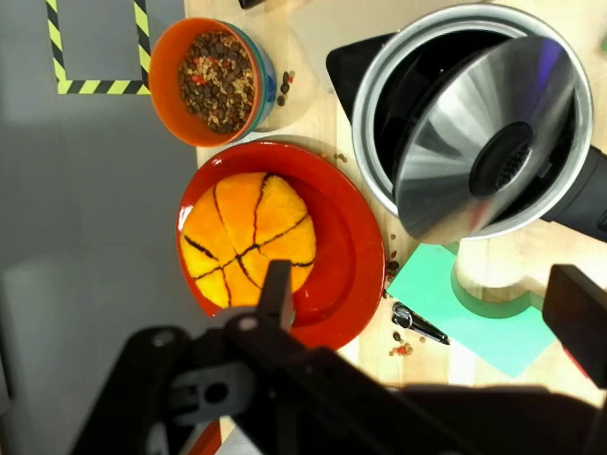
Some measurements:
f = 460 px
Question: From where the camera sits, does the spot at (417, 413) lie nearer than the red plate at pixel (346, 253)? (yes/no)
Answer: yes

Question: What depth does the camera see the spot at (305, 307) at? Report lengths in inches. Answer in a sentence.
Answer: The distance between the lens and the spot at (305, 307) is 21.6 in.

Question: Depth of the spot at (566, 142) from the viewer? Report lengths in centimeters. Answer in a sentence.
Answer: In camera coordinates, the spot at (566, 142) has a depth of 21.9 cm.

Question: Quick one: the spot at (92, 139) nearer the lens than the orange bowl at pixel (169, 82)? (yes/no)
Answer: no

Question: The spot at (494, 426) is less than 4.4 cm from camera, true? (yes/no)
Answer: no

